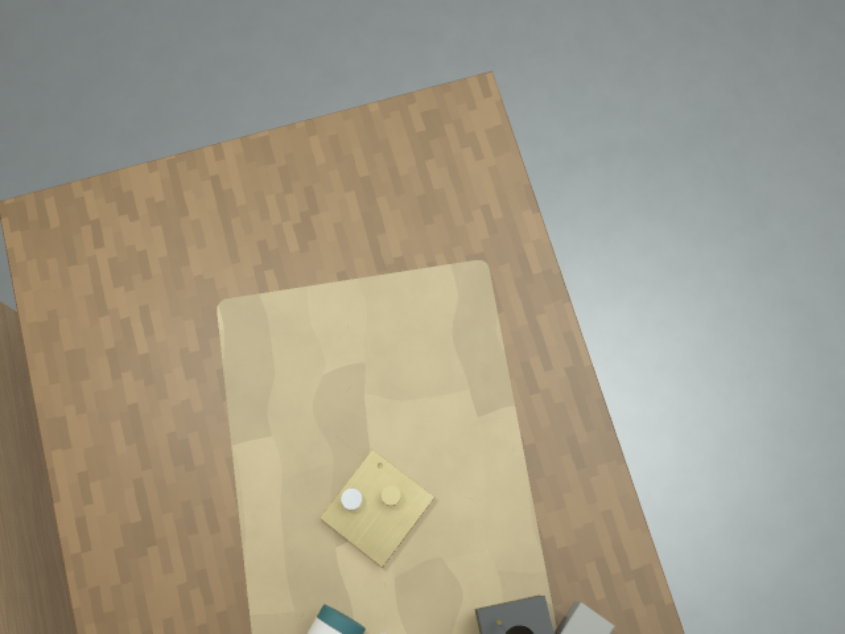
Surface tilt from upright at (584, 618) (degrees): 90 degrees
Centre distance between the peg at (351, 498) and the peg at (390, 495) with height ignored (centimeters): 4.5 centimeters
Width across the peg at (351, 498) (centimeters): 2.4 centimeters
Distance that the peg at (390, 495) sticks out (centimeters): 1.1 centimeters
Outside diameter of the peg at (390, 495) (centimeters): 2.2 centimeters
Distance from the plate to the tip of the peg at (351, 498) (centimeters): 1.1 centimeters
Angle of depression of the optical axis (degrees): 75 degrees
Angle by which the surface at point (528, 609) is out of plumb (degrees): 90 degrees
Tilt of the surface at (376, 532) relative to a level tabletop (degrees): 0 degrees
